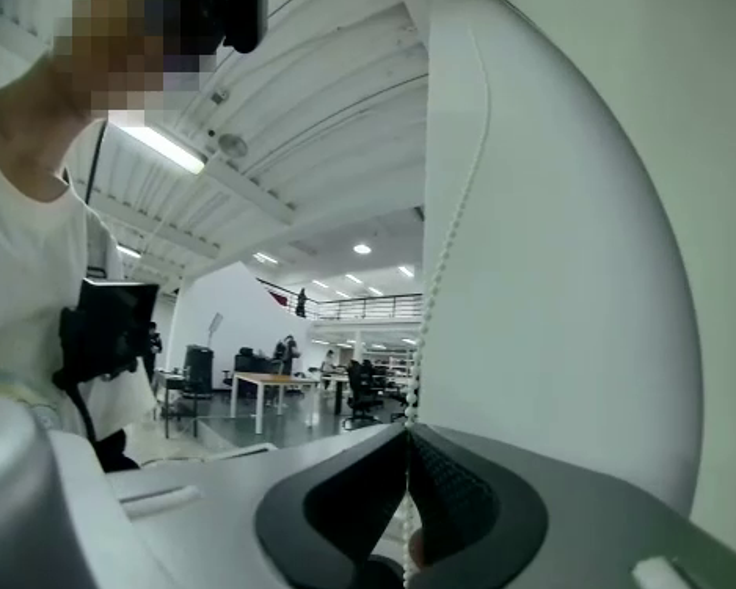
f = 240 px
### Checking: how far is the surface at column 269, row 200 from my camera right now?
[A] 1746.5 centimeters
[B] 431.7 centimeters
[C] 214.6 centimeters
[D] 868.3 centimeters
[C]

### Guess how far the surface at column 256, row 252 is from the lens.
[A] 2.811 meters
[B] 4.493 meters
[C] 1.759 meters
[A]

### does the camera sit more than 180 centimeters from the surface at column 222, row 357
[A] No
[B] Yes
[B]

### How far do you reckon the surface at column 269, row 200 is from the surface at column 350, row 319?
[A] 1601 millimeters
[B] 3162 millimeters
[B]

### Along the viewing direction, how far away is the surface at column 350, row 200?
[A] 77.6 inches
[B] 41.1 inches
[A]

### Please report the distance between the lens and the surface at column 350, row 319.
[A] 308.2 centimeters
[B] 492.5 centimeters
[B]

